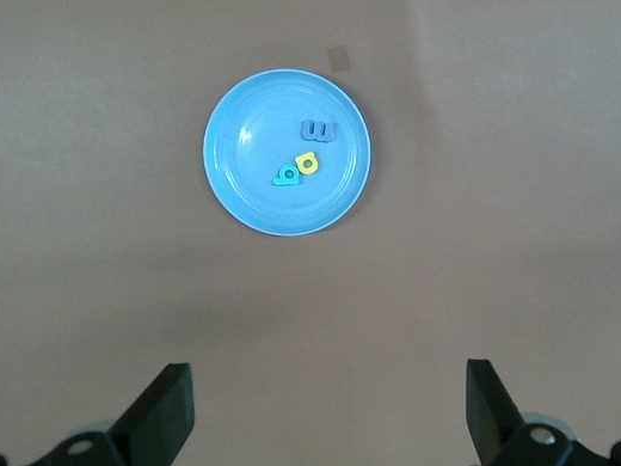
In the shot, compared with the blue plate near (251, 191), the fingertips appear lower.
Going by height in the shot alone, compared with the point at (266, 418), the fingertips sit higher.
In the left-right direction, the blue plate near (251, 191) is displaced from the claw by 12.5 centimeters left.
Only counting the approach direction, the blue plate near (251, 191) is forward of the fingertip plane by 41.1 centimeters.
